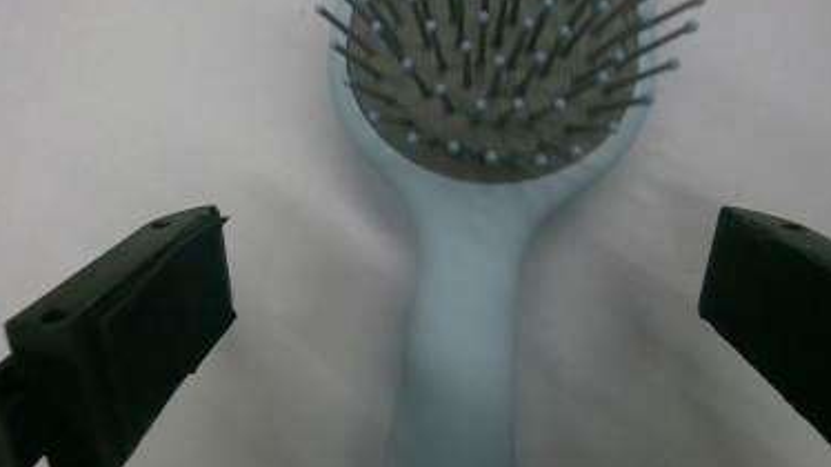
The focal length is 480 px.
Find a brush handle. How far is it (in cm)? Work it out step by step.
Position in the image: (452, 423)
Endpoints: (406, 338), (511, 345)
Size in pixels = √((511 − 406)² + (345 − 338)²) = 105 px
Physical size ≈ 2.0 cm
Depth = focal length × physical size ÷ size in pixels = 480 × 2.0 ÷ 105 = 9.1 cm
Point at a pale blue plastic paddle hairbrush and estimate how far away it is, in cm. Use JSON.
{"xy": [498, 36], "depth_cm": 9.4}
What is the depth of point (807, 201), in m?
0.112
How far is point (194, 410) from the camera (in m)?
0.110
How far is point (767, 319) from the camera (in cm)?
7.3
